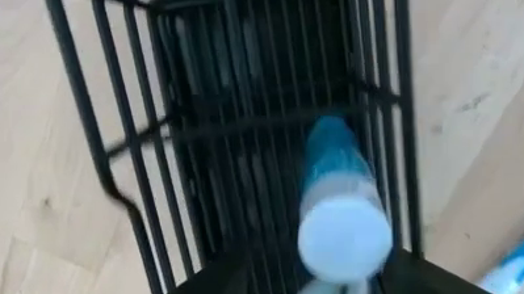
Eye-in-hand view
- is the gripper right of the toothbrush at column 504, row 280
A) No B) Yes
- A) No
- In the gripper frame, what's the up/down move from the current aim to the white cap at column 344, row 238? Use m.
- Up by 0.014 m
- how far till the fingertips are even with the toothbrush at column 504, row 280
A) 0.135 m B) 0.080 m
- B) 0.080 m
